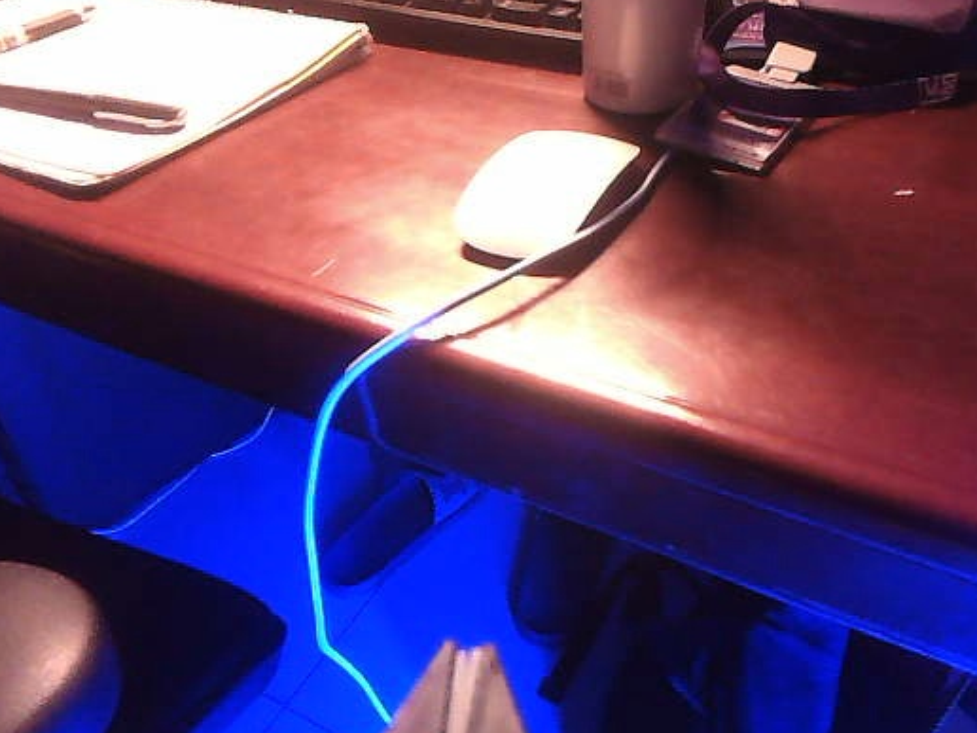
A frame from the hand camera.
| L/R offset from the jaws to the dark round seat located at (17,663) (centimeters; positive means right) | -17.7 |
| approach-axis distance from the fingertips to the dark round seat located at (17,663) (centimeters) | 13.6 |
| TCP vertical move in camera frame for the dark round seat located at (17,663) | down |
